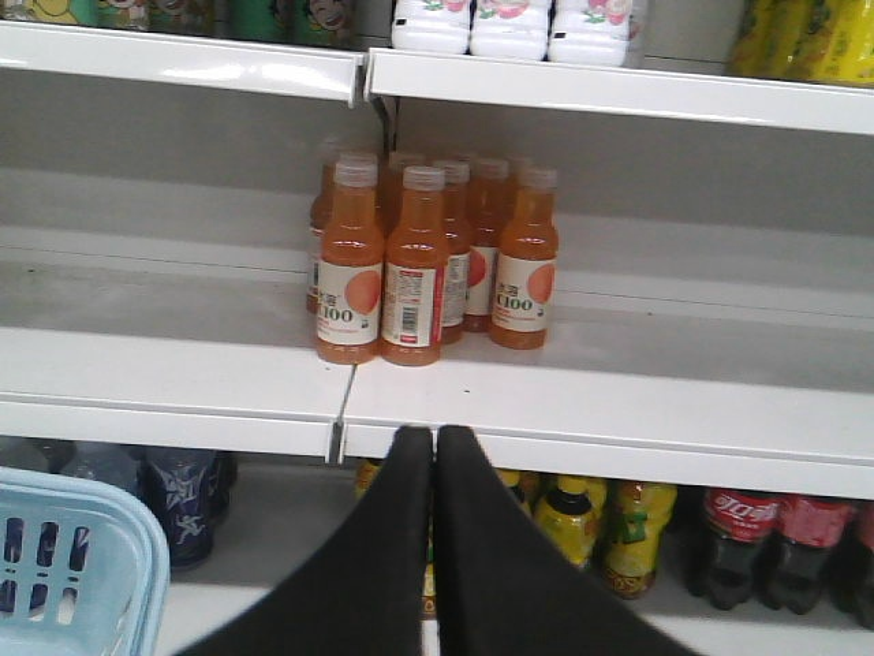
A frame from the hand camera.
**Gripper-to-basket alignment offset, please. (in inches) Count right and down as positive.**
(-7.4, 7.6)

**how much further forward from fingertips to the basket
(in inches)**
7.8

